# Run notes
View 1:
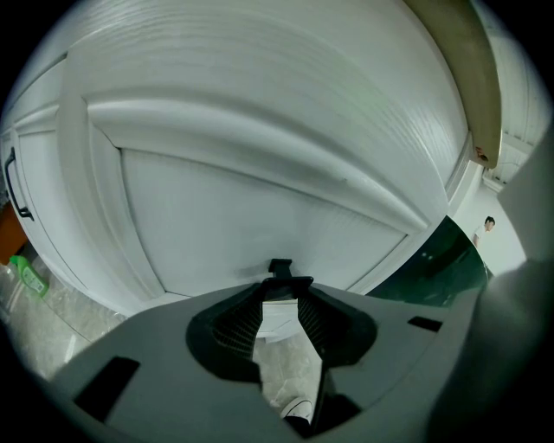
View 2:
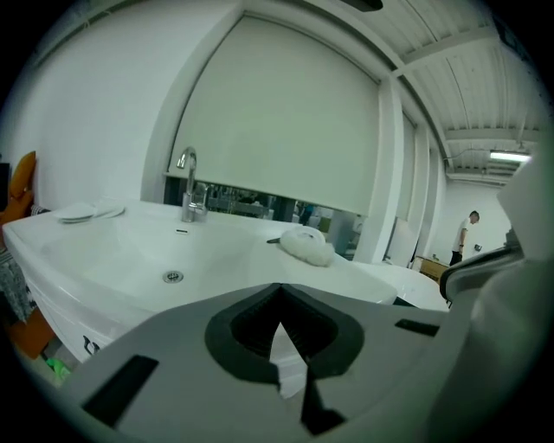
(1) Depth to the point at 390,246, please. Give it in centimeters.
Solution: 157.7cm
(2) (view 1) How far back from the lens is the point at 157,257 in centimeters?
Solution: 8.2cm
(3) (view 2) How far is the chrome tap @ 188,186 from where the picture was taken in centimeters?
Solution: 41.6cm
